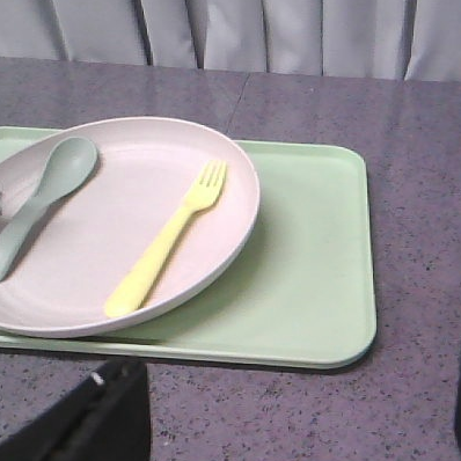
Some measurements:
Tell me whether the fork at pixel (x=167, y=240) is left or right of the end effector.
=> left
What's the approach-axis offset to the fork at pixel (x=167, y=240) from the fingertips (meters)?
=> 0.302
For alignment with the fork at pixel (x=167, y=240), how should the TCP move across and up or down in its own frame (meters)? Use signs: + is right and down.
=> (-0.096, 0.080)
